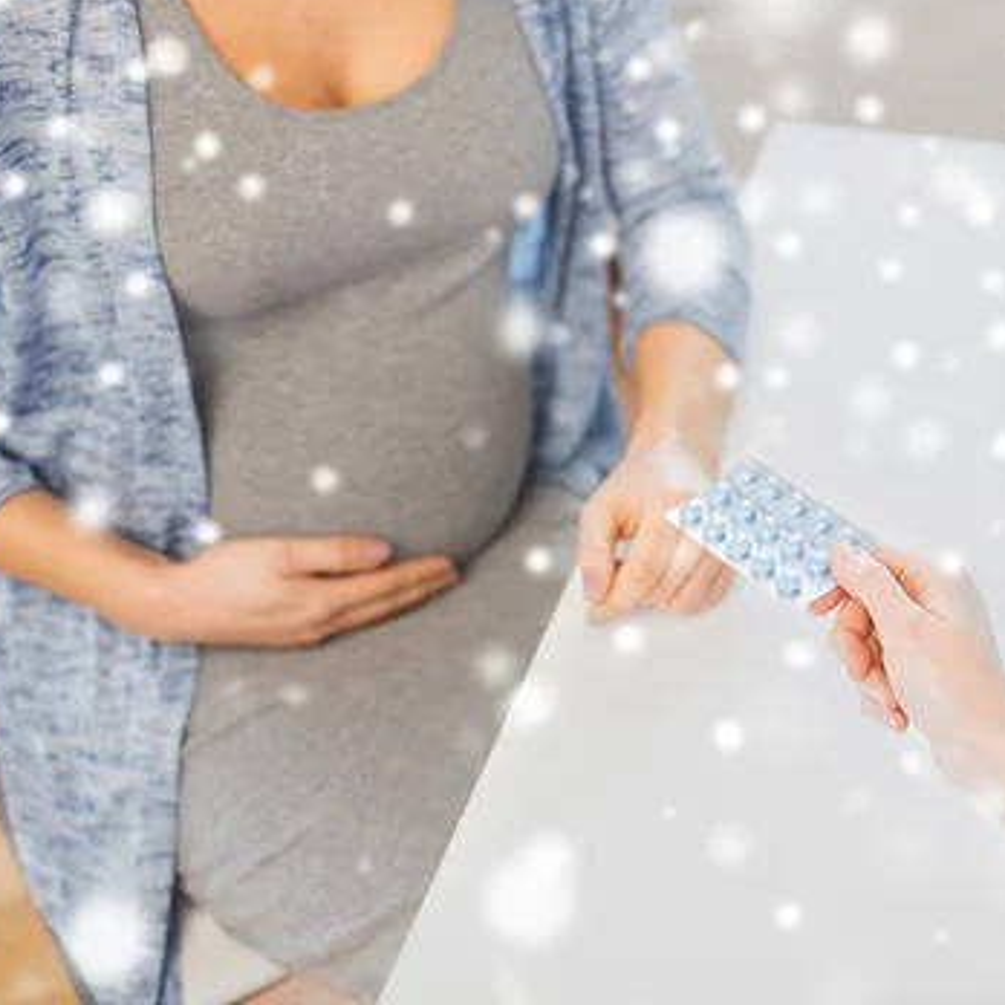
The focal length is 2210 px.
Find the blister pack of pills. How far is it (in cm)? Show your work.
Pixel: (769, 532)
Edges: (688, 501), (873, 550)
Size in the image = sqrt((873 - 688)^2 + (550 - 501)^2) = 191 px
Actual size: about 10.1 cm
Distance from the camera = focal length * actual size / size in the image = 2210 * 10.1 / 191 = 116.9 cm
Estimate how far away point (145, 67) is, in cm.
128.3
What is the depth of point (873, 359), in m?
1.389
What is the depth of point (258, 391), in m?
1.395
